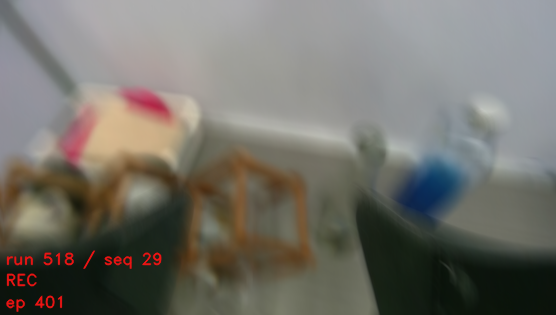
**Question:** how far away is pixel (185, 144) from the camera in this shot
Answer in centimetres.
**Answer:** 60.0

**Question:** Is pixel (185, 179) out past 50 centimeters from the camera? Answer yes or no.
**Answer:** Yes

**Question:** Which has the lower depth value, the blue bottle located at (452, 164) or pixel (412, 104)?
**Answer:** blue bottle located at (452, 164)

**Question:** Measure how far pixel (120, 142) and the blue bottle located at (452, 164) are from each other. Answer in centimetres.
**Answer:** 57.5

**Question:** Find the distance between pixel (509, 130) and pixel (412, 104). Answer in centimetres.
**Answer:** 19.6

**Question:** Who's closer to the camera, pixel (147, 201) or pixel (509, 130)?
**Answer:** pixel (147, 201)

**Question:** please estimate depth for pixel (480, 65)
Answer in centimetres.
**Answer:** 45.5

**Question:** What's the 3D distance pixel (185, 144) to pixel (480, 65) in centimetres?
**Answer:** 55.6

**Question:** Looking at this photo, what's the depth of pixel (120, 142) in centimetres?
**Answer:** 56.9

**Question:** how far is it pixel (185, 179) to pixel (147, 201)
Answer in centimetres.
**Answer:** 23.3

